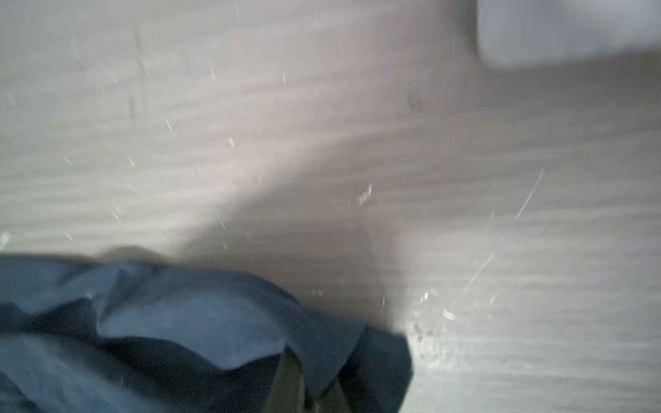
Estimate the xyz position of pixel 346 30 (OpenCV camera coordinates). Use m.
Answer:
(0.016, -0.104, 0.146)

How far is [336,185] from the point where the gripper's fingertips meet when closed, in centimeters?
8.9

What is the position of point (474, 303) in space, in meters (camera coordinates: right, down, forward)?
(0.096, 0.056, 0.144)

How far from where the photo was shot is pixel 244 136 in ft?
0.546

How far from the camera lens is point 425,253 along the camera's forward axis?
14.8 cm

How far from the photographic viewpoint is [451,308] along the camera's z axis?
0.147 metres

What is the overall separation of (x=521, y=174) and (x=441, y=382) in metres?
0.132

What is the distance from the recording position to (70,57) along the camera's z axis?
0.193 m

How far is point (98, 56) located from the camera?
0.615ft

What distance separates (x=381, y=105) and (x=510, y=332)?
15.3 centimetres

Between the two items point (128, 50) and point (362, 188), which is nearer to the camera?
point (362, 188)

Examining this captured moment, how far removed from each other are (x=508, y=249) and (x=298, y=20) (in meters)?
0.188

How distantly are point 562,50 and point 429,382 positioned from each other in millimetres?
198

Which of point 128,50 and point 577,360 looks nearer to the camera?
point 577,360

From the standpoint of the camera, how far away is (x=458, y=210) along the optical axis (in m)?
0.142

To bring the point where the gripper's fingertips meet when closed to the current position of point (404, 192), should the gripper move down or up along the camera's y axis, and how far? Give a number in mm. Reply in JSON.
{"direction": "up", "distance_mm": 59}

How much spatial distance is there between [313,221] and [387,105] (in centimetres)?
8.5

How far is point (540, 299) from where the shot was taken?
13.6cm

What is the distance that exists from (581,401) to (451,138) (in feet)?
0.537

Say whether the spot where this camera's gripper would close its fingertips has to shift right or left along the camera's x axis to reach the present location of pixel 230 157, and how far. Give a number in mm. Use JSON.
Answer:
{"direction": "left", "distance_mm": 65}

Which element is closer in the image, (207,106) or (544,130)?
(544,130)

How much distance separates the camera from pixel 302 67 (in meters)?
0.154

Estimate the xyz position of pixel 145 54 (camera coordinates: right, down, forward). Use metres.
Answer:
(-0.135, -0.110, 0.178)

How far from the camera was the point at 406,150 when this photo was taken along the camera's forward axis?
14.5cm

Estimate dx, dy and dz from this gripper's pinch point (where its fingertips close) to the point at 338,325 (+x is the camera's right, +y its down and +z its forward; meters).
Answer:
(0.011, 0.016, 0.045)
